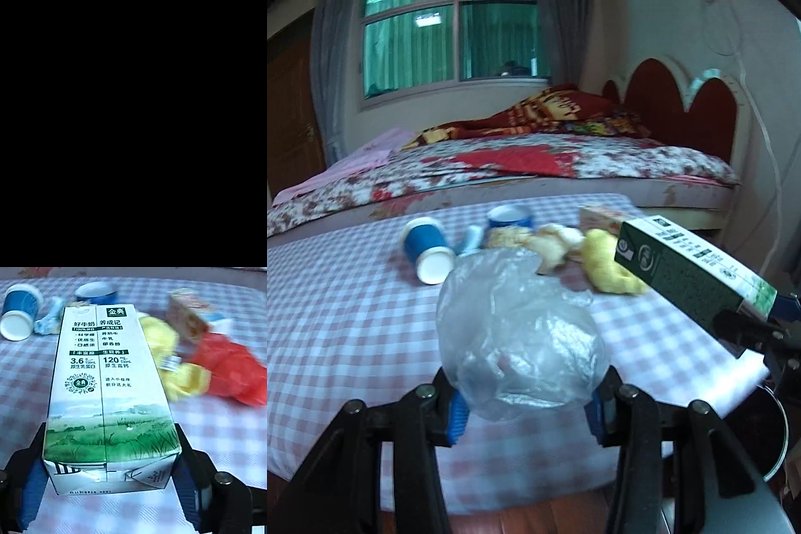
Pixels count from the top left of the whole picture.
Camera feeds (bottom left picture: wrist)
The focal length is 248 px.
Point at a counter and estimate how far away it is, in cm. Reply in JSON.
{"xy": [248, 450], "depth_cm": 18.8}
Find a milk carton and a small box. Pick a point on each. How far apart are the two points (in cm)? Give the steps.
Milk carton: at (106, 387), depth ≈ 11.3 cm
Small box: at (187, 318), depth ≈ 31.8 cm
Gap across the image ≈ 13.0 cm
Depth gap = 31.8 - 11.3 = 20.5 cm
Total distance = √(gap across the image² + depth gap²) = √(13.0² + 20.5²) = 24.3 cm
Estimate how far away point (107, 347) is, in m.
0.137
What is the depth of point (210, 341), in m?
0.241
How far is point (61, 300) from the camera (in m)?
0.370
